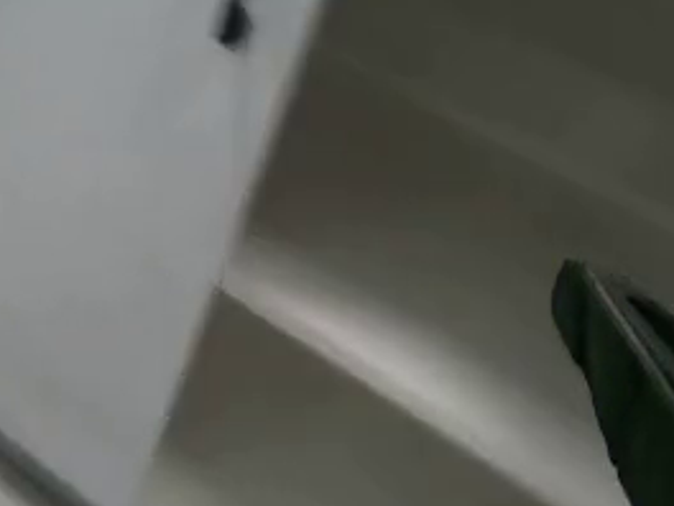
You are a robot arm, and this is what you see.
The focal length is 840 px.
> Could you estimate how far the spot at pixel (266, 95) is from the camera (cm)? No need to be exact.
About 53 cm from the camera.
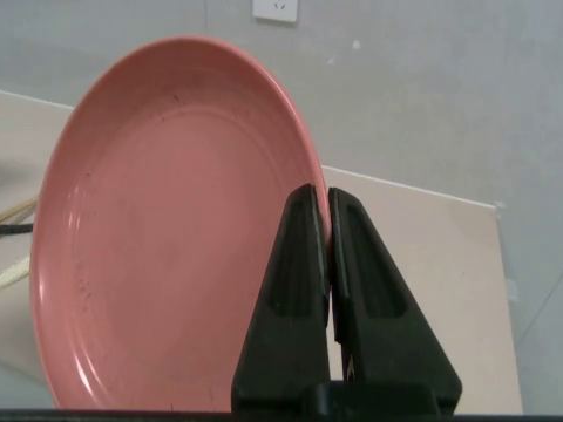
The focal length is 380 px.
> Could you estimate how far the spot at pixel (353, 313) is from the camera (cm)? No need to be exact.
About 8 cm from the camera.
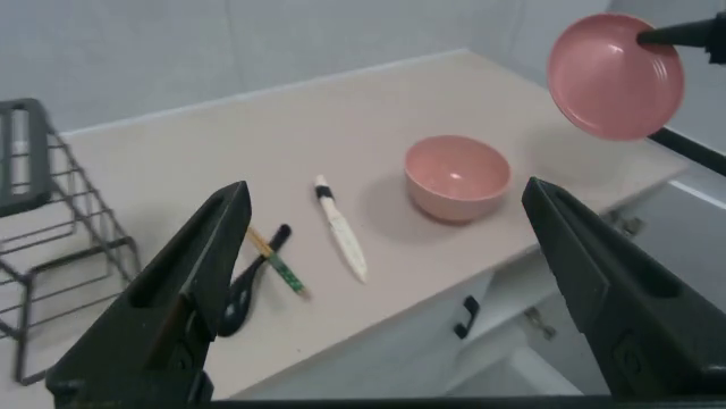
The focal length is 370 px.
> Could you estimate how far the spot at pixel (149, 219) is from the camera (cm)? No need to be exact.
About 52 cm from the camera.
